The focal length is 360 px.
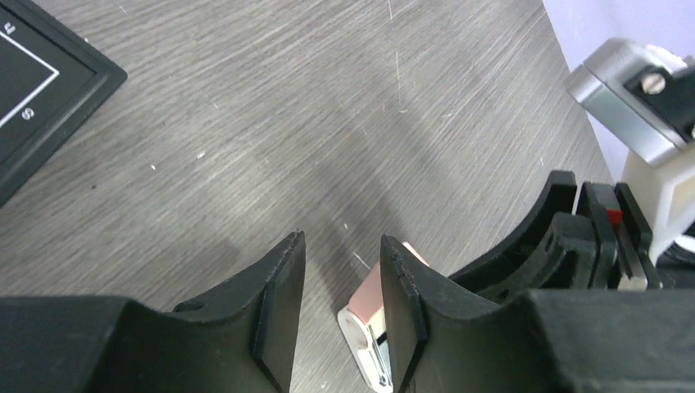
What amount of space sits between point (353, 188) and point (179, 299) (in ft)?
0.372

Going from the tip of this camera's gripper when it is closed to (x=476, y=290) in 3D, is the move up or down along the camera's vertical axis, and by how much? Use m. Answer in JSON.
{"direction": "down", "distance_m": 0.032}

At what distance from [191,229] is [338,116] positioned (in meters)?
0.108

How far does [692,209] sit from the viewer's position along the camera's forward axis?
11.1cm

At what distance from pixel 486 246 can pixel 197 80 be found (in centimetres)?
24.6

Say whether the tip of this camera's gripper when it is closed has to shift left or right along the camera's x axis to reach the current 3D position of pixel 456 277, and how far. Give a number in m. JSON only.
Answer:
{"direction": "right", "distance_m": 0.064}

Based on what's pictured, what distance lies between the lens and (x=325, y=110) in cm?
21.4

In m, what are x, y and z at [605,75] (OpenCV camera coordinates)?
(0.083, -0.040, 0.112)

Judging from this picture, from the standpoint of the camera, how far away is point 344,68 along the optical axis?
225mm

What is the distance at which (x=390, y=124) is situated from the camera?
9.58 inches

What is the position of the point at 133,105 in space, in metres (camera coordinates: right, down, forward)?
(-0.094, -0.041, 0.154)

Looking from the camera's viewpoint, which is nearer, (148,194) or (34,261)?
(34,261)

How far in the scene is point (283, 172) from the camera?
0.194 meters

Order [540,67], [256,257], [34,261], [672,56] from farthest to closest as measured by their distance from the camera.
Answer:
[540,67] → [256,257] → [34,261] → [672,56]

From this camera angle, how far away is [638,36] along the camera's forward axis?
38.1 cm

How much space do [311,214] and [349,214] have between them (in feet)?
0.089

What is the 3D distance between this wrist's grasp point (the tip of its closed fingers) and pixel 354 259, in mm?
70

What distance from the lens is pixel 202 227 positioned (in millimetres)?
167

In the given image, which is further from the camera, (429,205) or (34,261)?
(429,205)

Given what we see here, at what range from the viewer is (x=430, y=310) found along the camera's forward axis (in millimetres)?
68

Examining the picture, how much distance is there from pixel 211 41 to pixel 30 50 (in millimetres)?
74

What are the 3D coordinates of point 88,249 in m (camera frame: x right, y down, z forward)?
(-0.104, 0.020, 0.141)

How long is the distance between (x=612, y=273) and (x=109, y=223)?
0.191m

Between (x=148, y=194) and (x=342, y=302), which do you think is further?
(x=342, y=302)

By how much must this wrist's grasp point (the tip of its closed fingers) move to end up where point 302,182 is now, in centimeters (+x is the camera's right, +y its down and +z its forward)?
(-2.2, -2.7, 5.1)

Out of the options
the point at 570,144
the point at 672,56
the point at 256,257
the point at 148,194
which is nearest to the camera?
the point at 672,56

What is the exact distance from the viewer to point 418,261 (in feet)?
0.360
